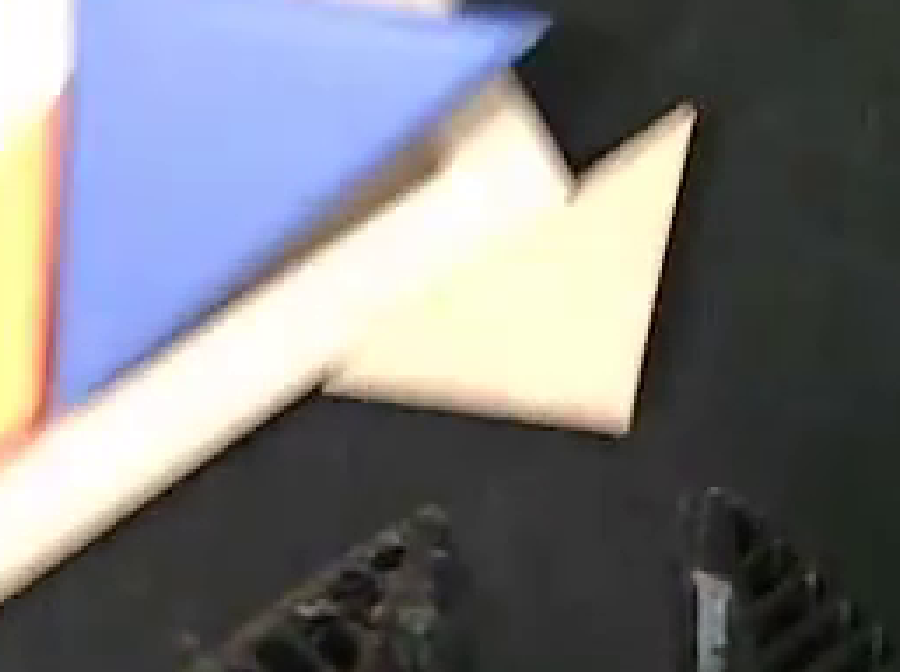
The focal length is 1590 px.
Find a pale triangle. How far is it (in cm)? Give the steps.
Pixel: (544, 306)
Edges: (501, 238), (632, 420)
Size in the image = √((632 - 501)² + (420 - 238)²) = 224 px
Real size ≈ 2.7 cm
Distance from the camera = focal length × real size / size in the image = 1590 × 2.7 / 224 = 19.2 cm
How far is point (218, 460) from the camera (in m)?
0.19
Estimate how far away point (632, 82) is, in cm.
18.0
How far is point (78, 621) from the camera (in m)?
0.19
